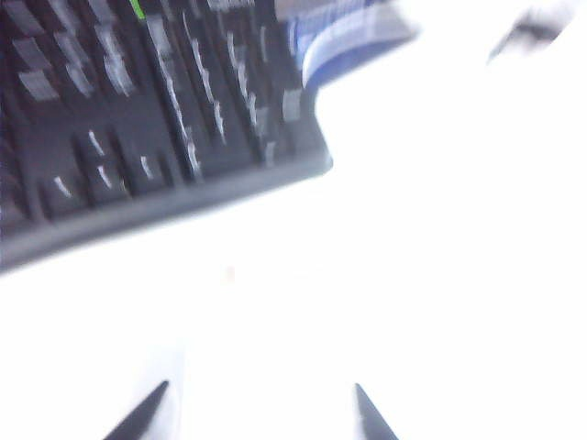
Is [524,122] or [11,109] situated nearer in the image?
[11,109]

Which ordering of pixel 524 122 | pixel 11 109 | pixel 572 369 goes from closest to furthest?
pixel 11 109 < pixel 572 369 < pixel 524 122

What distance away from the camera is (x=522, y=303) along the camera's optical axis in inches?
9.53

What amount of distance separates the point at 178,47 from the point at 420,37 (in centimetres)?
18.1

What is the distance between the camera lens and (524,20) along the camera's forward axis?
0.924ft

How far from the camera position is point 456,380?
21.9 centimetres

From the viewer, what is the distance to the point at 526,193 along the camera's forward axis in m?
0.271

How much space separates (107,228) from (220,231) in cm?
5.6

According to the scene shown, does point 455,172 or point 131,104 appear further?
point 455,172

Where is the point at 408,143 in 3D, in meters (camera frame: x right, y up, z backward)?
(0.070, 0.051, -0.271)

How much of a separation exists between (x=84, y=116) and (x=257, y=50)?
0.307 feet

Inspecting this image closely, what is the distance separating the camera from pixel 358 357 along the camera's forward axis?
215mm

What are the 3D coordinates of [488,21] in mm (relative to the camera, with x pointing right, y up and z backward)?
(138, 147, -308)

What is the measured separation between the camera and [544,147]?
0.288 metres

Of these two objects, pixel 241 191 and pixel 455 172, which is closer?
pixel 241 191

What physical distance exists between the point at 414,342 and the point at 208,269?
11.6 centimetres

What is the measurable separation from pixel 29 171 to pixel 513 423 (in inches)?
10.38

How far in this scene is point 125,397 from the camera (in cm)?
19.1

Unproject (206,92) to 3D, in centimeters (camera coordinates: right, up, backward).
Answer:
(-4.8, 6.6, -21.2)

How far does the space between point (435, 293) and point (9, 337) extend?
0.215m

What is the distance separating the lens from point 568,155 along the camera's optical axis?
28.9cm

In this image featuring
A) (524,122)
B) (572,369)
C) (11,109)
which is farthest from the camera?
(524,122)

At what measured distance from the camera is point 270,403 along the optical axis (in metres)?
0.200
